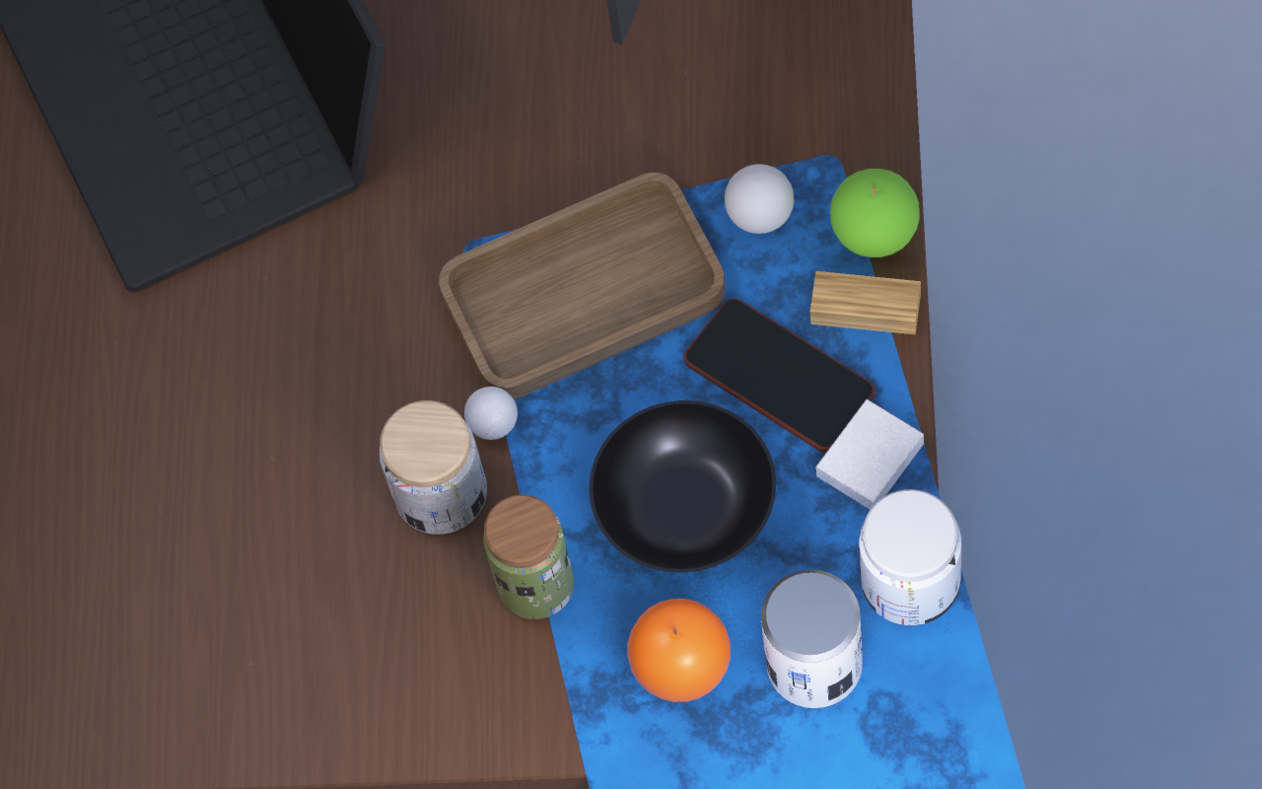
- Kindly provide the distance between the block near column 865, row 303 and the point at column 378, row 615. Answer in a sentence.
- The distance from the block near column 865, row 303 to the point at column 378, row 615 is 0.46 m.
- Find the distance between the jar near column 528, row 556 and the camera. Answer in a sentence.
- From where the picture was taken, the jar near column 528, row 556 is about 2.63 m away.
- How far does the point at column 744, row 441 lie from the point of view of this shot? Answer in a sentence.
- The image puts the point at column 744, row 441 at a depth of 2.76 m.
